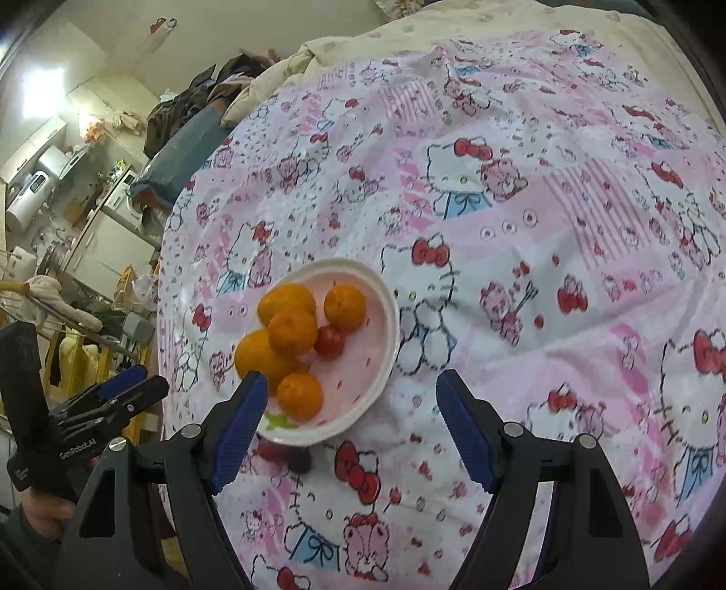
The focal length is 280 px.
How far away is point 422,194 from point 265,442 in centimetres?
31.1

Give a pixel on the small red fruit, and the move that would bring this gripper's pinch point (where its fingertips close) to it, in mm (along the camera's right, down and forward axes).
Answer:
(329, 341), offset (-21, 0, 127)

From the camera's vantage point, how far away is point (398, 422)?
200mm

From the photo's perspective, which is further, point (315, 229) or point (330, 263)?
point (315, 229)

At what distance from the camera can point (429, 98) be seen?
345 mm

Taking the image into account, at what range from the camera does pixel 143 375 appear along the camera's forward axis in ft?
0.685

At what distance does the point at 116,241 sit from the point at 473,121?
276.8cm

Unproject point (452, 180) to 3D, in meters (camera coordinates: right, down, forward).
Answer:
(0.115, -0.138, 0.282)

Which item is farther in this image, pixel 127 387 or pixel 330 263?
pixel 330 263

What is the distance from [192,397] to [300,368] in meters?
0.181

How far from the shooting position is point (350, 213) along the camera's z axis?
340 mm

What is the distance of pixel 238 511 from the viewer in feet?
0.728

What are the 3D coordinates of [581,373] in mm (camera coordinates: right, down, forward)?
(171, 53, 151)

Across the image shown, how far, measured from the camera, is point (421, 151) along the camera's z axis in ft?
1.083

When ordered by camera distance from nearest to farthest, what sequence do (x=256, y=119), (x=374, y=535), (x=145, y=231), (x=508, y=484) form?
(x=508, y=484), (x=374, y=535), (x=256, y=119), (x=145, y=231)

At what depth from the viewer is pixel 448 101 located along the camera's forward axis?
0.313 m

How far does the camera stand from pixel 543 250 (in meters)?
0.192

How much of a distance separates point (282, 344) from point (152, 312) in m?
2.038
